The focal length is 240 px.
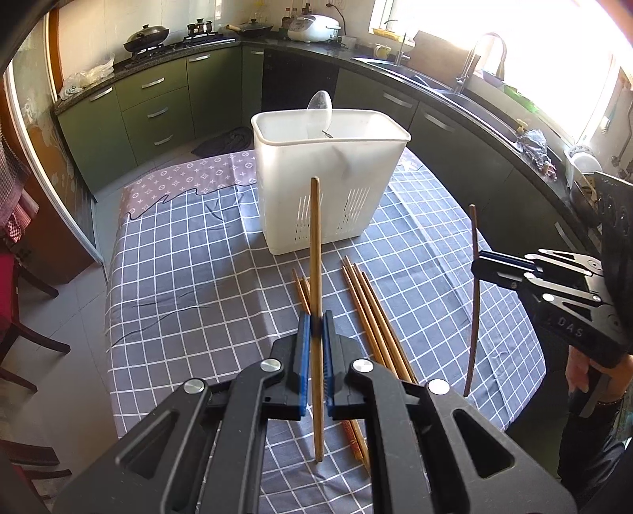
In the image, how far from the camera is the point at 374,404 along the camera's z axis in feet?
0.204

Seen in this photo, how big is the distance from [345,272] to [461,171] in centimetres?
72.6

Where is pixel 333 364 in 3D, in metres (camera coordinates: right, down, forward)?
(0.007, 0.038, 0.083)

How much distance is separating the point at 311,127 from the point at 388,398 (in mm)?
232

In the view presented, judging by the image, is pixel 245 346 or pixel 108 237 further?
pixel 108 237

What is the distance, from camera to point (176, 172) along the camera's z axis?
0.365 meters

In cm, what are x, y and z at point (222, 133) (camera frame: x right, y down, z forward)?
(-72.4, -99.4, 164.0)

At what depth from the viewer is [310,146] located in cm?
17.5

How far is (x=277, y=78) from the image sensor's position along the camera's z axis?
1118 mm

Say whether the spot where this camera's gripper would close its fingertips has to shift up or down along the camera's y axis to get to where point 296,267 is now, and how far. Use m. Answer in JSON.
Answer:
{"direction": "up", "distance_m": 0.025}

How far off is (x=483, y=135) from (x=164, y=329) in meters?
0.931

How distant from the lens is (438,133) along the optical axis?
0.705 m

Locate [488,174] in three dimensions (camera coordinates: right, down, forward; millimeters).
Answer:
(593, -288, 636)

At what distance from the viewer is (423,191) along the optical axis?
1.377 feet

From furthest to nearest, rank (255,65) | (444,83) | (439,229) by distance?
(255,65)
(444,83)
(439,229)

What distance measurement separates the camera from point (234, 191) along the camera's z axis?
352 mm

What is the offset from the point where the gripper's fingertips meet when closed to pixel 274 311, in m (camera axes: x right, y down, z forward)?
(-0.043, 0.023, 0.129)

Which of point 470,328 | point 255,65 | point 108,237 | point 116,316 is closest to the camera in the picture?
point 116,316

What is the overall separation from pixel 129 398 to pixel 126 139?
5.355ft

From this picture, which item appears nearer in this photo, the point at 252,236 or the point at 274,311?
the point at 274,311

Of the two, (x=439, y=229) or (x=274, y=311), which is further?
(x=439, y=229)

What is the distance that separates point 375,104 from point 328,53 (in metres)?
0.389

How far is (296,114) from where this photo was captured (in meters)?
0.204

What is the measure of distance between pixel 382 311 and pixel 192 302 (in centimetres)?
22.0

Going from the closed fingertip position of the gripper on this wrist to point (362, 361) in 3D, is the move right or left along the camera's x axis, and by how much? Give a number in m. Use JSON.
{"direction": "right", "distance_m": 0.017}

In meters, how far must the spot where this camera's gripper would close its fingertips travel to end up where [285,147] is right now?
0.125

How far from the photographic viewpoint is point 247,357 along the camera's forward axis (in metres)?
0.228
